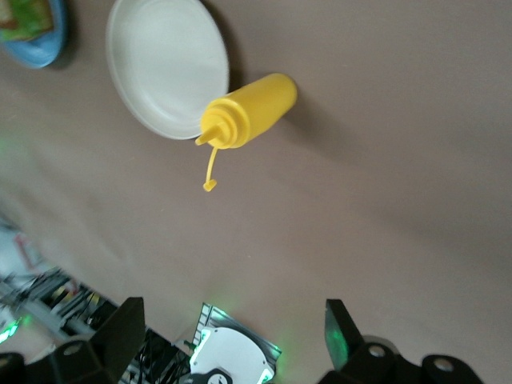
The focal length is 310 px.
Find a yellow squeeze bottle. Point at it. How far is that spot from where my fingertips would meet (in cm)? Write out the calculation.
Where the fingertips would meet: pixel (237, 305), depth ≈ 16.4 cm
Yellow squeeze bottle: pixel (241, 115), depth ≈ 25.8 cm
Ahead = object depth - fingertip depth = 25.8 - 16.4 = 9.4 cm
Right of the fingertips ≈ -0.3 cm
Down from the fingertips ≈ -12.5 cm
Straight-line distance = sqrt(ahead^2 + right^2 + down^2) = sqrt(9.4^2 + (-0.3)^2 + (-12.5)^2) = 15.6 cm
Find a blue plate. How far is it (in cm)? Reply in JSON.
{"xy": [38, 52], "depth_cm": 54.5}
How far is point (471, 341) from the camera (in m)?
0.405
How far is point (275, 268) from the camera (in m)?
0.527
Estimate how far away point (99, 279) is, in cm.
90.9
